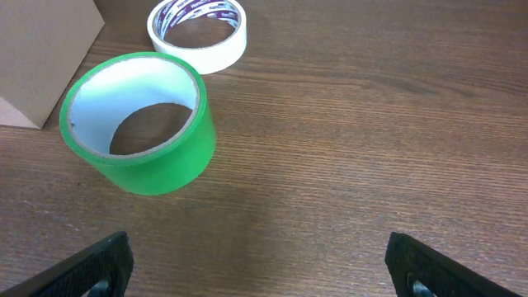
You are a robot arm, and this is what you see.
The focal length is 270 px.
### If this photo were printed mirror-reversed across a two-page spread, which page would the green tape roll be on, right or left?
right

### To get closer to the green tape roll, which way should the gripper slide sideways in the camera's view, right or left?
left

